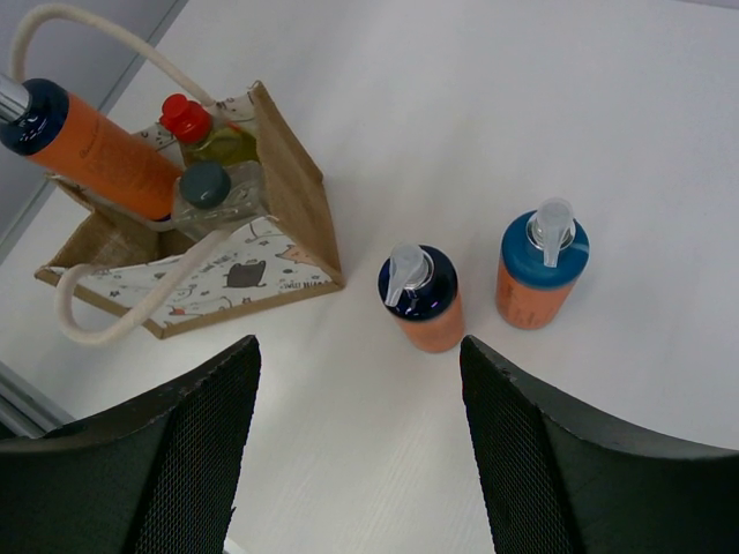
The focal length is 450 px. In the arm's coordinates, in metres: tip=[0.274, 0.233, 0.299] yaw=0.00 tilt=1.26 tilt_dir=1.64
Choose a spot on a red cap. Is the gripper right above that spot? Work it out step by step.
Red cap: pixel (186, 120)
Going straight down, the gripper lands at: (432, 417)
Offset right in the image ≈ -0.148 m
Offset up in the image ≈ 0.190 m
Image right, in the arm's axes = (cos(yaw), sin(yaw)) = (cos(0.00), sin(0.00)) = (1.000, 0.000)
Image up, in the arm's axes = (-sin(yaw), cos(yaw)) = (0.000, 1.000)
Move = offset right * image right + offset up * image up = -0.148 * (1.000, 0.000) + 0.190 * (0.000, 1.000) = (-0.148, 0.190) m
Target = tip + move = (0.274, 0.233) + (-0.148, 0.190) = (0.126, 0.423) m
Length of the move = sqrt((-0.148)^2 + 0.190^2) = 0.241 m
Lined up (within 0.02 m)? 0.241 >= 0.02, so no
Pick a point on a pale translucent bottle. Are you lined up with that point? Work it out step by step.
Pale translucent bottle: pixel (216, 196)
Going straight down, the gripper lands at: (432, 417)
Offset right in the image ≈ -0.132 m
Offset up in the image ≈ 0.141 m
Image right, in the arm's axes = (cos(yaw), sin(yaw)) = (cos(0.00), sin(0.00)) = (1.000, 0.000)
Image up, in the arm's axes = (-sin(yaw), cos(yaw)) = (0.000, 1.000)
Move = offset right * image right + offset up * image up = -0.132 * (1.000, 0.000) + 0.141 * (0.000, 1.000) = (-0.132, 0.141) m
Target = tip + move = (0.274, 0.233) + (-0.132, 0.141) = (0.142, 0.374) m
Length of the move = sqrt((-0.132)^2 + 0.141^2) = 0.193 m
Lined up (within 0.02 m)? 0.193 >= 0.02, so no
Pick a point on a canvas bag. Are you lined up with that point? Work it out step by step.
Canvas bag: pixel (283, 270)
Going straight down, the gripper lands at: (432, 417)
Offset right in the image ≈ -0.131 m
Offset up in the image ≈ 0.134 m
Image right, in the arm's axes = (cos(yaw), sin(yaw)) = (cos(0.00), sin(0.00)) = (1.000, 0.000)
Image up, in the arm's axes = (-sin(yaw), cos(yaw)) = (0.000, 1.000)
Move = offset right * image right + offset up * image up = -0.131 * (1.000, 0.000) + 0.134 * (0.000, 1.000) = (-0.131, 0.134) m
Target = tip + move = (0.274, 0.233) + (-0.131, 0.134) = (0.143, 0.367) m
Length of the move = sqrt((-0.131)^2 + 0.134^2) = 0.187 m
Lined up (within 0.02 m)? 0.187 >= 0.02, so no
